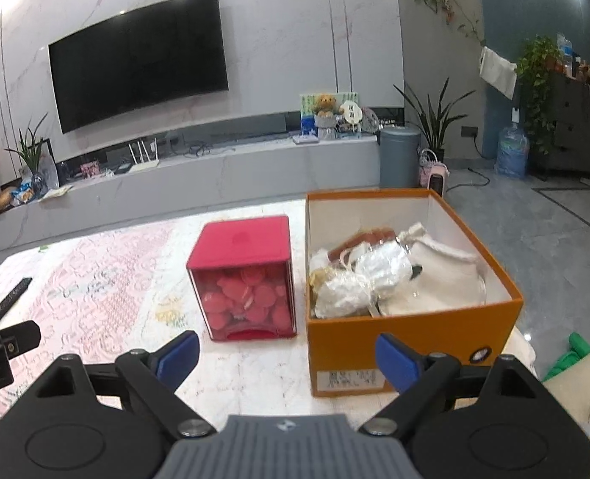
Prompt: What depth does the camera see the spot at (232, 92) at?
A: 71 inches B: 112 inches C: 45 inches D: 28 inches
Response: A: 71 inches

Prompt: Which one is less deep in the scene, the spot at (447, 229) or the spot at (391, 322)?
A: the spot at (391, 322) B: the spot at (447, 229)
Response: A: the spot at (391, 322)

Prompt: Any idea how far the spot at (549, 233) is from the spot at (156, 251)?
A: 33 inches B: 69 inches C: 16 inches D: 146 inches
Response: B: 69 inches

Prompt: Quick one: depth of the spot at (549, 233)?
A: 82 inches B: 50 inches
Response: B: 50 inches

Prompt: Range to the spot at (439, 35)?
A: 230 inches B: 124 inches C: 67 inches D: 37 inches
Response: C: 67 inches

